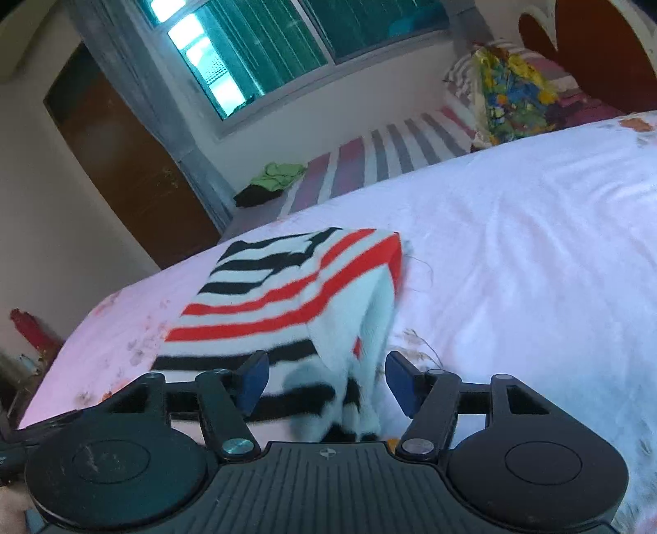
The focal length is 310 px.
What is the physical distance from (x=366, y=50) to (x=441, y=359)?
190.2 cm

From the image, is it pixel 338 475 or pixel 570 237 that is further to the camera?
pixel 570 237

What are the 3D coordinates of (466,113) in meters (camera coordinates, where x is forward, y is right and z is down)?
(1.134, 0.615, -0.772)

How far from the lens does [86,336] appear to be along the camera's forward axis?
24.67 inches

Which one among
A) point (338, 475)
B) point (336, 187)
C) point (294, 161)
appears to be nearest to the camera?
point (338, 475)

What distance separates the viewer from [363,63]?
147.5cm

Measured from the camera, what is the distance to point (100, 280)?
82.54 inches

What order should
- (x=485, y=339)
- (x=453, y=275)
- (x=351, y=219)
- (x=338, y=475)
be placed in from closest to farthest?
(x=338, y=475) → (x=485, y=339) → (x=453, y=275) → (x=351, y=219)

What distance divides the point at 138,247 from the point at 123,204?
45.6 cm

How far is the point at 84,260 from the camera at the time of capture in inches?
77.30

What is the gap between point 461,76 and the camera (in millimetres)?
1127

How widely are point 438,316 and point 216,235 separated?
2327 mm

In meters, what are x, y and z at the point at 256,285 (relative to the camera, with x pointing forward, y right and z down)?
(0.286, -0.071, 0.002)

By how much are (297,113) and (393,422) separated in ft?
6.33

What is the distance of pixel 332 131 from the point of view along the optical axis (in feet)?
5.75

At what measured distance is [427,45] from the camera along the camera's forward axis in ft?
4.38

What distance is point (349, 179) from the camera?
1288mm

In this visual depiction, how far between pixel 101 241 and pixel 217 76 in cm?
172.3

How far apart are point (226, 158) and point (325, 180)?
3.077ft

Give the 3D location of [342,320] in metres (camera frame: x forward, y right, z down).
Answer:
(0.210, 0.008, 0.025)

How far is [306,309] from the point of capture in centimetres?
22.7
